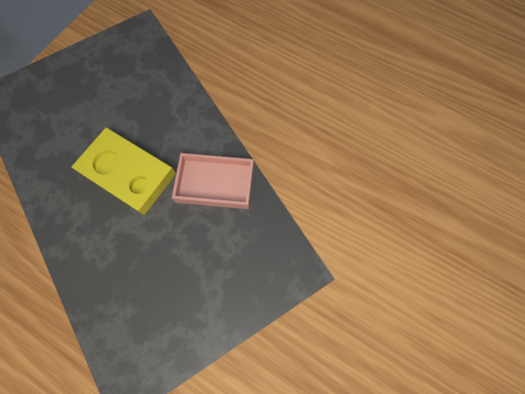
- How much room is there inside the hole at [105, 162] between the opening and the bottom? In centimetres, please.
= 0.6
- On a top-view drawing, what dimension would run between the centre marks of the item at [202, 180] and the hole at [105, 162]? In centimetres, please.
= 11.8
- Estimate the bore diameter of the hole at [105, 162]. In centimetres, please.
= 2.9
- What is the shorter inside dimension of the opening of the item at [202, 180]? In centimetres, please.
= 4.6
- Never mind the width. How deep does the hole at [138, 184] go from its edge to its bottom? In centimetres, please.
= 0.8
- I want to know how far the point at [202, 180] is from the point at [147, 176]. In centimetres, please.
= 5.8
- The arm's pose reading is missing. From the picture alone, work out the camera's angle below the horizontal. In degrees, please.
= 72
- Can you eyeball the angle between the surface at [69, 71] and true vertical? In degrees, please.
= 90
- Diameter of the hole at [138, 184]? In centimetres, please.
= 2.0
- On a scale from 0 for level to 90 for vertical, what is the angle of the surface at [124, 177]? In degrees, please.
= 0
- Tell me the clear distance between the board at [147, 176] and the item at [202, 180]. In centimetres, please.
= 0.6
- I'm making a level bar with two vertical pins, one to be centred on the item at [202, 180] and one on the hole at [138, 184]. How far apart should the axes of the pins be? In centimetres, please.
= 7.8
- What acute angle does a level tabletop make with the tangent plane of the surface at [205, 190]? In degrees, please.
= 0
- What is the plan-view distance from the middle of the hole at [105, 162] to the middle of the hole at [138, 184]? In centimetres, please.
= 4.6
